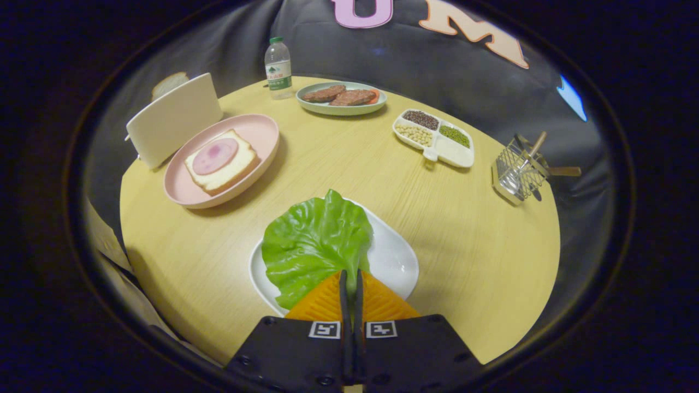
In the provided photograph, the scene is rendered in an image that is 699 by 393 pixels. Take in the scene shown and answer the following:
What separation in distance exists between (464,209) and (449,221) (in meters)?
0.040

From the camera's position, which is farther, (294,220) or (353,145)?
(353,145)

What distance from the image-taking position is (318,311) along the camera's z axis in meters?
0.084

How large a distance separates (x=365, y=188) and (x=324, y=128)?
16.9cm

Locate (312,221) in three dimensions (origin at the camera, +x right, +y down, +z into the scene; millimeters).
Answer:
(-40, 20, 166)

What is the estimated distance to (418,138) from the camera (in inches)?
10.91

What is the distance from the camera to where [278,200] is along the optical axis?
0.213 m

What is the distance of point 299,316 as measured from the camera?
7.7cm

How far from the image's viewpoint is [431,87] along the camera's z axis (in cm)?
41.7

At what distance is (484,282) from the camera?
0.163m

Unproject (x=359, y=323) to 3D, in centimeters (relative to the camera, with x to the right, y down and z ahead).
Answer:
(0.3, 7.1, 7.2)

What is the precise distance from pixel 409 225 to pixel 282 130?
11.43 inches

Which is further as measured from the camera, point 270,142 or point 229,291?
point 270,142

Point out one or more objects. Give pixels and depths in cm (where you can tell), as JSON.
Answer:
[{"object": "bench", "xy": [338, 163], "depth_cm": 25.5}, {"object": "toaster", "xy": [174, 117]}, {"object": "water bottle", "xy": [278, 67]}, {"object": "bread", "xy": [223, 161], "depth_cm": 19.7}, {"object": "leafy greens", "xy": [313, 248], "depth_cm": 15.5}, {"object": "pink plate", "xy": [256, 134], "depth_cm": 25.9}]

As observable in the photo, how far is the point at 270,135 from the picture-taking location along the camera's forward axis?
0.249 m

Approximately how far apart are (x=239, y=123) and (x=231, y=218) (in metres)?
0.213

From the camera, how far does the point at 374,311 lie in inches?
3.27

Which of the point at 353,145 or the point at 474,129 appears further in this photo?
the point at 474,129
